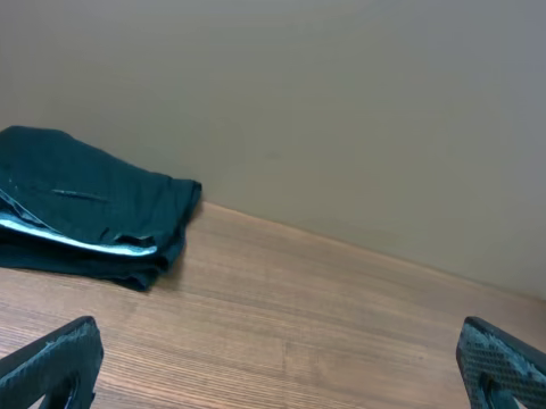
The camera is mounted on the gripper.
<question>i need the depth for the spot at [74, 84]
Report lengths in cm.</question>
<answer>55.5 cm</answer>
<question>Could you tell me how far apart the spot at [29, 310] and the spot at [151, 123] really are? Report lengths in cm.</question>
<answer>33.2 cm</answer>
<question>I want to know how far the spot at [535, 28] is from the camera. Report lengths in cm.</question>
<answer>50.4 cm</answer>
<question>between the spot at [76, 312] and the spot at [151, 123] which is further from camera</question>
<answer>the spot at [151, 123]</answer>
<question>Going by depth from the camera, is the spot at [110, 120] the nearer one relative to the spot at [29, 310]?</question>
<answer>no</answer>
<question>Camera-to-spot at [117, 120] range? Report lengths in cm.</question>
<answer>58.0 cm</answer>
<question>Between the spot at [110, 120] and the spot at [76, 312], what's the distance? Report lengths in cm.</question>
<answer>33.4 cm</answer>
